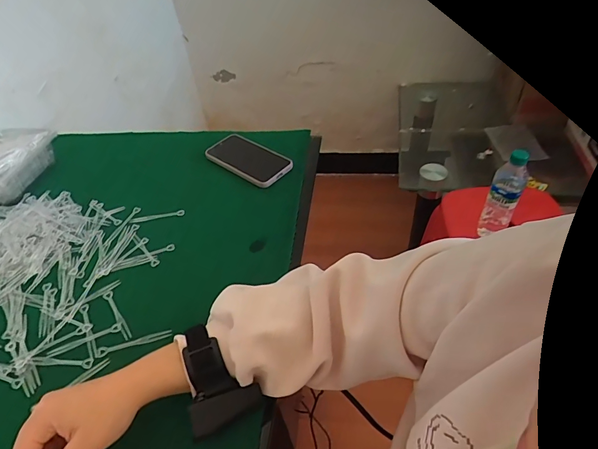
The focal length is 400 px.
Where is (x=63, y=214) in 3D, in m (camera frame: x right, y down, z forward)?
(-0.374, -0.015, 0.632)

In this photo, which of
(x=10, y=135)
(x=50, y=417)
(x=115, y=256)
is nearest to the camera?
(x=50, y=417)

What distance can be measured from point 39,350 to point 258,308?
0.28 meters

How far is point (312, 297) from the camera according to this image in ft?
1.31

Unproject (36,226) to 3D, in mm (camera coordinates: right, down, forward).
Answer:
(-405, 3, 616)

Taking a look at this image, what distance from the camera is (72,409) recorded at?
1.127 feet

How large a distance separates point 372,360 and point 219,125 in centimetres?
157.7

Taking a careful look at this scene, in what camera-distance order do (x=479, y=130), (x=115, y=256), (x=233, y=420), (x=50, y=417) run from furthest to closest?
(x=479, y=130) → (x=115, y=256) → (x=233, y=420) → (x=50, y=417)

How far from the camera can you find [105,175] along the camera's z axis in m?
0.69

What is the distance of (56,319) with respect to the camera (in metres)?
0.50

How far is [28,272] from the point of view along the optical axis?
1.823 ft

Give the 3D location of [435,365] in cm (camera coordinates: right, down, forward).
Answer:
(11.5, 12.0, 33.8)

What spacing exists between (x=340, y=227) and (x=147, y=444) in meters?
1.21

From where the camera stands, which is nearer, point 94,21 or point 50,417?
point 50,417

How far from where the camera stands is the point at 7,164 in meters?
0.66

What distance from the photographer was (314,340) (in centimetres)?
38.8

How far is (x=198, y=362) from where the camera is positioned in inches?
15.05

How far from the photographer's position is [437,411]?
0.977ft

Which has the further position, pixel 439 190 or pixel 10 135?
pixel 439 190

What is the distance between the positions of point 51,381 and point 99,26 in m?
0.98

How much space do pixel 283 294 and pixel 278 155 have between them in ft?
1.08

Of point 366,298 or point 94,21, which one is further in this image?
point 94,21

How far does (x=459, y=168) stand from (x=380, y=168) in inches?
26.40
